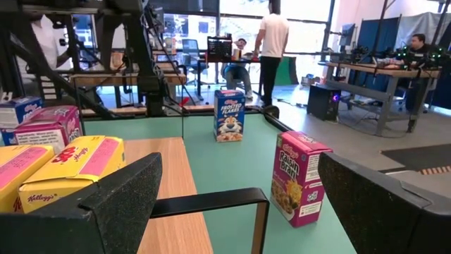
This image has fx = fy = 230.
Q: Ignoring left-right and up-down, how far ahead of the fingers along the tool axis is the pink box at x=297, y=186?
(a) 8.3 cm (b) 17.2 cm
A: (b) 17.2 cm
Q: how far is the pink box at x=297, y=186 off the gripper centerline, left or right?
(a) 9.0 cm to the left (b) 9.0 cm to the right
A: (b) 9.0 cm to the right
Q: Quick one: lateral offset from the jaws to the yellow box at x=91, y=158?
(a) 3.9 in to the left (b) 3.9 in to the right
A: (a) 3.9 in to the left
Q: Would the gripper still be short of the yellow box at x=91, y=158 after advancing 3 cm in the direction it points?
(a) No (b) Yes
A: (b) Yes
